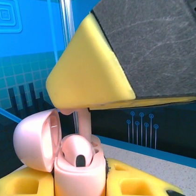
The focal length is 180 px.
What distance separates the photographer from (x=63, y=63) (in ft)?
0.236

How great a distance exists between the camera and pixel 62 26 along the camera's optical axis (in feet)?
2.555

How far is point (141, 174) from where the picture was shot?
0.068 metres

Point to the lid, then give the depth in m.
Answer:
(34, 140), 0.062 m

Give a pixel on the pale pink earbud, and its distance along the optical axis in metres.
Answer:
(83, 124), 0.084 metres

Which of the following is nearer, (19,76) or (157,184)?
(157,184)

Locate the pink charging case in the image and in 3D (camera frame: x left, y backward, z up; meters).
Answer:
(78, 184), at (0.006, -0.059, -0.029)

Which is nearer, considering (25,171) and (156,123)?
(25,171)

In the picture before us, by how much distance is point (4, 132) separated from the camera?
1.941 feet

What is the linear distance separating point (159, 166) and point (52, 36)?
0.630m

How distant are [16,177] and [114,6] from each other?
0.230 feet

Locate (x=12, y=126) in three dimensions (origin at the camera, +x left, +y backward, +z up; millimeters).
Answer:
(304, -616, -101)

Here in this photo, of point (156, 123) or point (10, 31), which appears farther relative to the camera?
point (156, 123)

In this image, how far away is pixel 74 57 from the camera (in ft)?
0.224

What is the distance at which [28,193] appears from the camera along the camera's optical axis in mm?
65

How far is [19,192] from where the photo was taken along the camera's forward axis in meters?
0.063

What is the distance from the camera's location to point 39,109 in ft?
2.330

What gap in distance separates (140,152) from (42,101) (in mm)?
434

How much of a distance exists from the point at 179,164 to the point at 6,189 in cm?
66.0

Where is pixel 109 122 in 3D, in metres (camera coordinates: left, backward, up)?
(-0.049, -0.825, -0.110)
